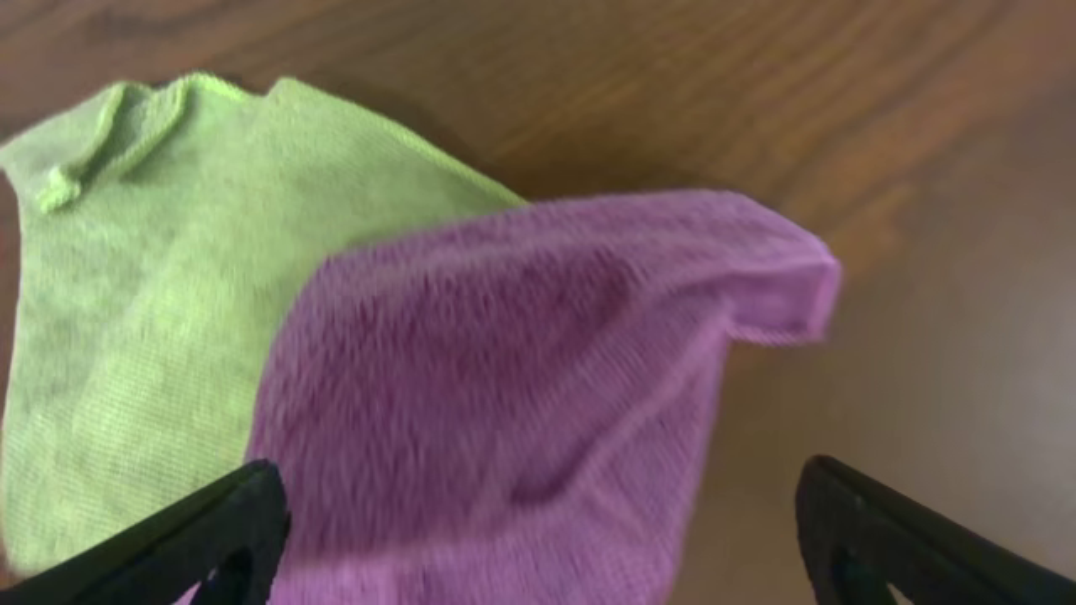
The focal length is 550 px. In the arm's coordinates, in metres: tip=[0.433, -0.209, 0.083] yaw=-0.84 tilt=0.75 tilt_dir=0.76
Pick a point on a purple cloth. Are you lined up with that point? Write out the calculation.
Purple cloth: pixel (488, 395)
Where the gripper would land, going straight down: (537, 494)
Error right in the picture ≈ -0.013 m
Error up in the picture ≈ 0.023 m
Picture right, in the arm's axes = (cos(yaw), sin(yaw)) = (cos(-0.84), sin(-0.84)) = (0.667, -0.745)
Picture up, in the arm's axes = (-sin(yaw), cos(yaw)) = (0.745, 0.667)
Move = error right · picture right + error up · picture up = -0.013 · (0.667, -0.745) + 0.023 · (0.745, 0.667) = (0.008, 0.025) m
New position = tip + move = (0.433, -0.209) + (0.008, 0.025) = (0.441, -0.184) m
Length of the move = √(0.008² + 0.025²) = 0.026 m
Lined up (within 0.02 m)? 0.026 ≥ 0.02, so no
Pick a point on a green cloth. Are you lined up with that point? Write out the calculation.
Green cloth: pixel (128, 414)
Where the gripper would land, going straight down: (537, 494)
Error right in the picture ≈ -0.120 m
Error up in the picture ≈ 0.020 m
Picture right, in the arm's axes = (cos(yaw), sin(yaw)) = (cos(-0.84), sin(-0.84)) = (0.667, -0.745)
Picture up, in the arm's axes = (-sin(yaw), cos(yaw)) = (0.745, 0.667)
Move = error right · picture right + error up · picture up = -0.120 · (0.667, -0.745) + 0.020 · (0.745, 0.667) = (-0.065, 0.103) m
New position = tip + move = (0.433, -0.209) + (-0.065, 0.103) = (0.368, -0.106) m
Length of the move = √((-0.065)² + 0.103²) = 0.122 m
Lined up (within 0.02 m)? 0.122 ≥ 0.02, so no
